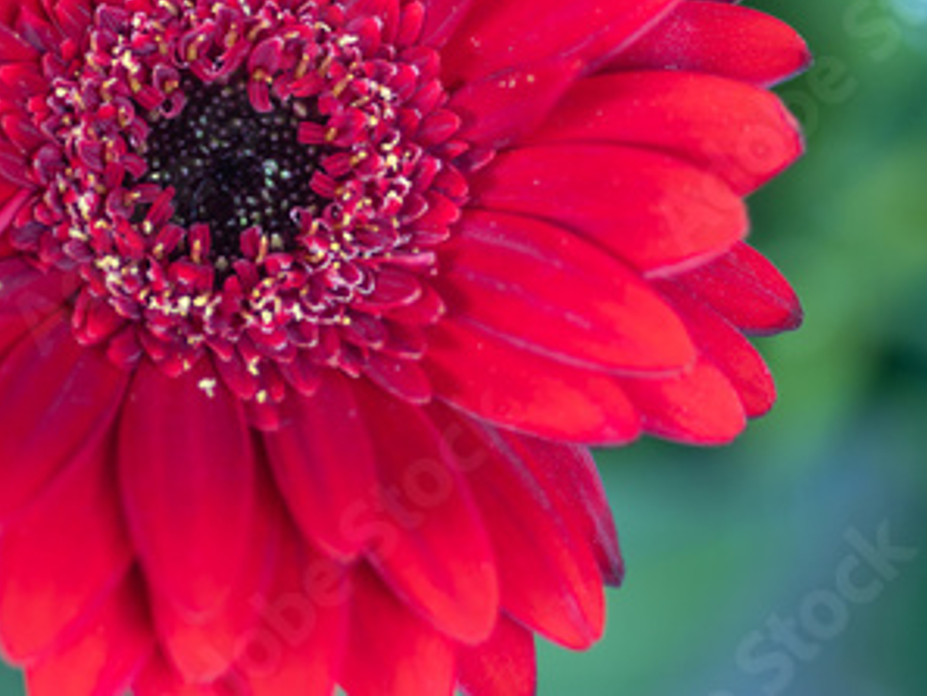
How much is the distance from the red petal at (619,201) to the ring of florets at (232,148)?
3.7cm
